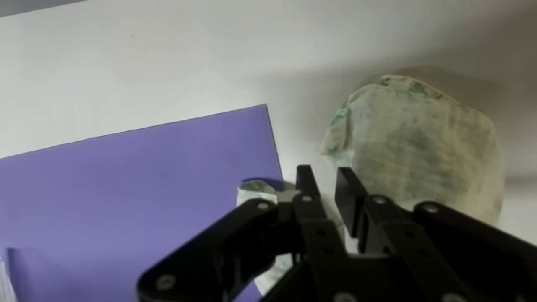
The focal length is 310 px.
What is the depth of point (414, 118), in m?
0.178
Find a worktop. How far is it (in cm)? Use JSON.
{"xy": [188, 75], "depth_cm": 21.8}
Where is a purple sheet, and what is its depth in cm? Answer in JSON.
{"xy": [138, 180], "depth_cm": 23.9}
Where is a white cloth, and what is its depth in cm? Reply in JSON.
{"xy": [419, 147], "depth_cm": 17.8}
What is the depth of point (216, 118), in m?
0.222
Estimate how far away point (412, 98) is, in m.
0.181
